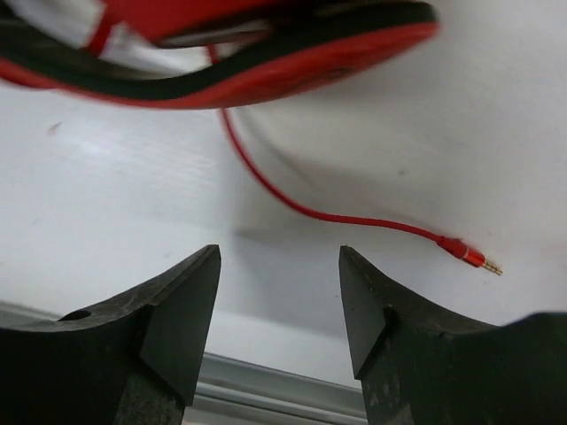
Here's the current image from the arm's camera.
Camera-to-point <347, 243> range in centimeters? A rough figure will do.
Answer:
The distance from the camera to point <347, 243> is 17 cm.
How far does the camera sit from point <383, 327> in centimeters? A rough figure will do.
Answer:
Relative to the camera, point <383, 327> sits at a depth of 8 cm.
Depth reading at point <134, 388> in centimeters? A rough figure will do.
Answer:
Point <134, 388> has a depth from the camera of 7 cm.
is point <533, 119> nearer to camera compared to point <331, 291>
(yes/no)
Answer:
yes
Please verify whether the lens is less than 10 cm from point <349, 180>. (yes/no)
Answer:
no
